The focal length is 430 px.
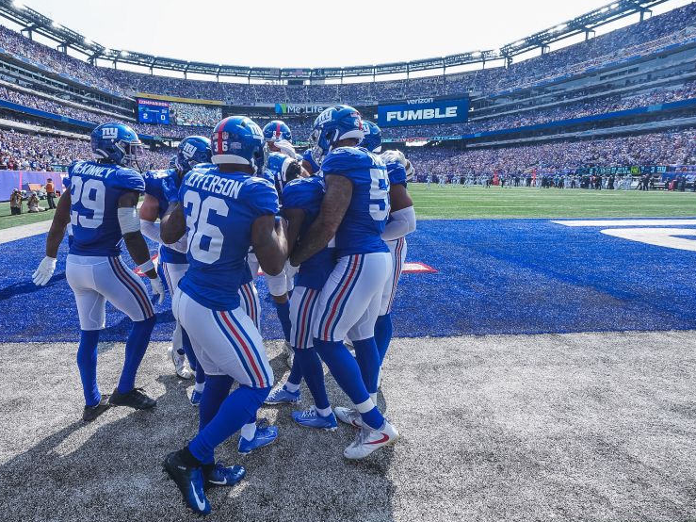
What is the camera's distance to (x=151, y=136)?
51316 mm

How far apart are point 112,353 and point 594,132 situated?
54.9m

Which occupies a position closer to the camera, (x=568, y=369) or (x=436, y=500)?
(x=436, y=500)

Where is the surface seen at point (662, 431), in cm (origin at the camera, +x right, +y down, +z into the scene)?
(210, 115, 354)

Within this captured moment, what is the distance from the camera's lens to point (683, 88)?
4298cm

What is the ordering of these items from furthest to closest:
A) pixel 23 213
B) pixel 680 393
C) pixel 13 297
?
1. pixel 23 213
2. pixel 13 297
3. pixel 680 393

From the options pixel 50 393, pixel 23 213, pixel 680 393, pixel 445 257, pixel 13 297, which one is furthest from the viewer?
pixel 23 213

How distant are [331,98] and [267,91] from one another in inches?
374

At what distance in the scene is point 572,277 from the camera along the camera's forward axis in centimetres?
766

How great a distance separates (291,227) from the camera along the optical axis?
8.99 feet

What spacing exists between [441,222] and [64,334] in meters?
11.5

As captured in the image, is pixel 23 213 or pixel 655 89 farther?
pixel 655 89

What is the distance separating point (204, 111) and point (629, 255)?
57.5 m

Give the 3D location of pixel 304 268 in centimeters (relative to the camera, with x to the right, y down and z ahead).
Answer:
(-33, 4, 306)

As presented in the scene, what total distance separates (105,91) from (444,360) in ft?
183

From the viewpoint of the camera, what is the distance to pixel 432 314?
5597 millimetres

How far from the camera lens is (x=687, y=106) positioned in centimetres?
4121

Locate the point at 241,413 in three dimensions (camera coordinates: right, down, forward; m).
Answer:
(-0.63, 0.86, 2.42)

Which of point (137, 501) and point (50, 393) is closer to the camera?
point (137, 501)

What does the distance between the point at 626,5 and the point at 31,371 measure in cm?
5921

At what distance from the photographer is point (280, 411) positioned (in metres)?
3.46

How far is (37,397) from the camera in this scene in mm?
3125

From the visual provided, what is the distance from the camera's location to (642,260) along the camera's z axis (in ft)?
29.5
